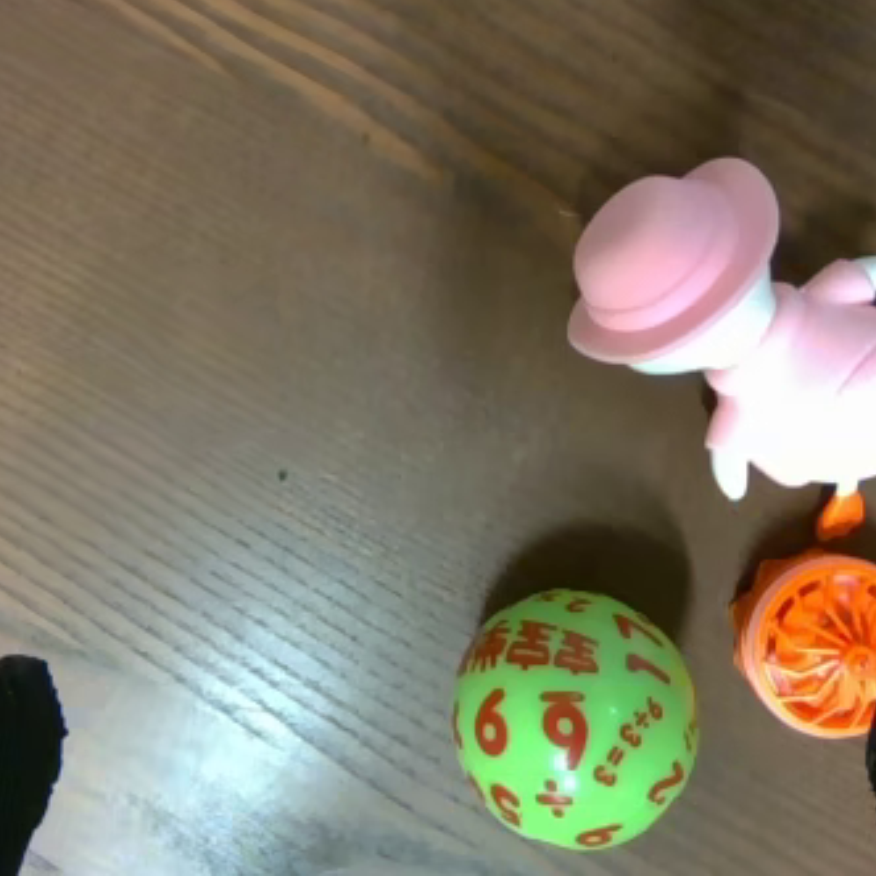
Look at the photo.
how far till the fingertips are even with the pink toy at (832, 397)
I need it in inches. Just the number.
5.1
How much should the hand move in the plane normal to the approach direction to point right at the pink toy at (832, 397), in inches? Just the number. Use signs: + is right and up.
+4.0, -1.0
